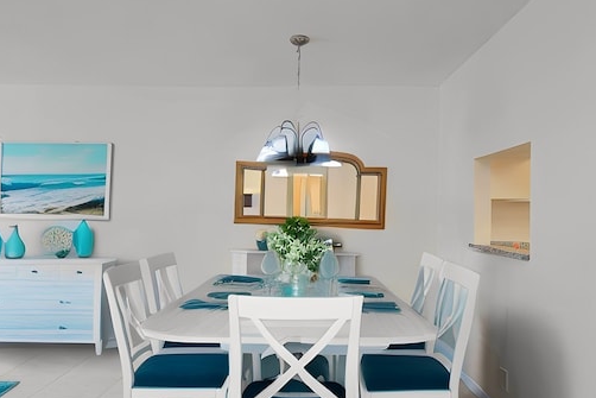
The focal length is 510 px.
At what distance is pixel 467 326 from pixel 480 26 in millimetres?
1797

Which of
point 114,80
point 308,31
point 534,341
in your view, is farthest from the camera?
point 114,80

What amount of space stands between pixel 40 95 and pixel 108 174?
96 centimetres

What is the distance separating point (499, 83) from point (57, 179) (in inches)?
146

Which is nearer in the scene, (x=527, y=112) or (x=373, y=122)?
(x=527, y=112)

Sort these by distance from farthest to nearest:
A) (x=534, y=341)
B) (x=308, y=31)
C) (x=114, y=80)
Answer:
(x=114, y=80), (x=308, y=31), (x=534, y=341)

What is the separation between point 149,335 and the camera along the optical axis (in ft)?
6.42

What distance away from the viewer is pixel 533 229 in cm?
252

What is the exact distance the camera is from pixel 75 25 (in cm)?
309

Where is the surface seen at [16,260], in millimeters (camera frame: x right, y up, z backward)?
(-2347, -514, -4232)

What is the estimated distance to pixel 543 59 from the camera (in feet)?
8.10

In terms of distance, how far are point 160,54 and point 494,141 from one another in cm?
234

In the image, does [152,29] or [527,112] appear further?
[152,29]

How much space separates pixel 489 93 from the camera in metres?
3.20

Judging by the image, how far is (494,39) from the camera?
312 centimetres

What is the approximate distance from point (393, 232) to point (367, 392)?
2.35 meters

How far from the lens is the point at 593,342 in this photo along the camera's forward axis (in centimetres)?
199

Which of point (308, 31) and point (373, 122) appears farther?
point (373, 122)

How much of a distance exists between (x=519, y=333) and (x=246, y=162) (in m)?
2.64

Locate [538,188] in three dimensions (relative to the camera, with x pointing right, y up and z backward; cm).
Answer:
(118, 5, -249)

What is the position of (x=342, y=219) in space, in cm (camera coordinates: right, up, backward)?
(39, -18, -442)

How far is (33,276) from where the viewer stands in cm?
419

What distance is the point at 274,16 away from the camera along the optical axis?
2886 millimetres
